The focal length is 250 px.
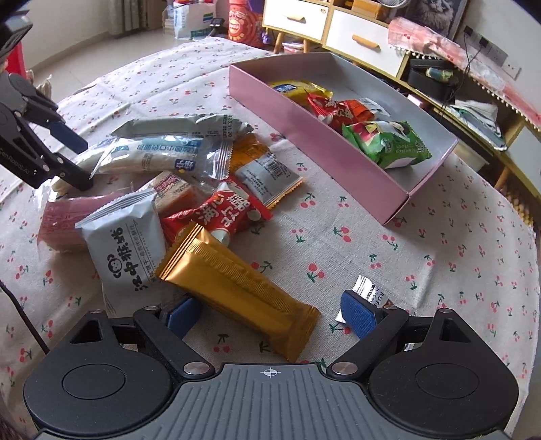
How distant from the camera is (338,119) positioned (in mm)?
253

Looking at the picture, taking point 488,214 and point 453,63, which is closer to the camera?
point 488,214

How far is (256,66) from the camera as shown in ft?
0.914

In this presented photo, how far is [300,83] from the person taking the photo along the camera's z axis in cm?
28.7

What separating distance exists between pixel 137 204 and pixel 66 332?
0.106m

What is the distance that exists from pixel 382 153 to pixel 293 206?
10.0cm

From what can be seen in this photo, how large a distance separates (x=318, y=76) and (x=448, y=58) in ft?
2.444

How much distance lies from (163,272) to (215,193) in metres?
0.069

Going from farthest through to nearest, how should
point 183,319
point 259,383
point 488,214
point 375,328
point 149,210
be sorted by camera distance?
point 488,214 → point 149,210 → point 183,319 → point 375,328 → point 259,383

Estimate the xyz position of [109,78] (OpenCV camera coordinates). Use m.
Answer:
(-0.296, -0.283, 0.324)

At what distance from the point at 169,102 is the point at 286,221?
22.8 centimetres

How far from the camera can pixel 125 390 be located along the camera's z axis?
0.140 ft

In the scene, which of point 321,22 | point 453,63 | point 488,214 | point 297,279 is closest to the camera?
point 297,279

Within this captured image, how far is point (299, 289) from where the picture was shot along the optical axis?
17.3cm

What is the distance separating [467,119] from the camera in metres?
0.684

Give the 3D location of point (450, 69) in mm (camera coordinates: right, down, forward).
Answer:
(676, -620, 621)

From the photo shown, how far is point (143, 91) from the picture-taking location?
0.294 m

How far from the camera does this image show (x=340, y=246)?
19.6cm

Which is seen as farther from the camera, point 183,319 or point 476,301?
point 476,301

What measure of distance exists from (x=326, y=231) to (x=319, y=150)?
82 mm

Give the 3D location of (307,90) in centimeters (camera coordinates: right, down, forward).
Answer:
(4.4, -17.6, 27.3)

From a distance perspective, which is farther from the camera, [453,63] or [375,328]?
[453,63]

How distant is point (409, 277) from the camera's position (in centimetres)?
18.9
